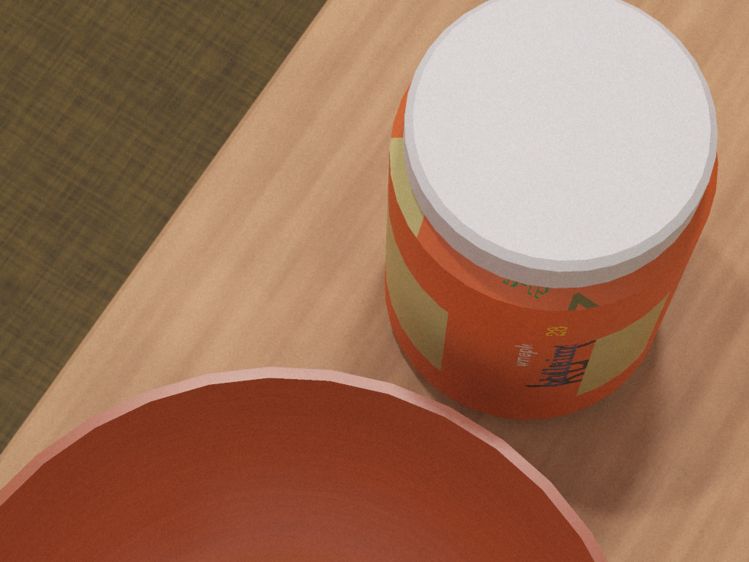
> Give me the range from the camera to the jar located at (544, 201). I need it in cm. Just the number.
45.0
> What depth does the camera see pixel (524, 327) at? I need it in cm. Just the number.
47.5
> Pixel (62, 389) closer than 20cm to the lens? Reply YES or NO.
NO
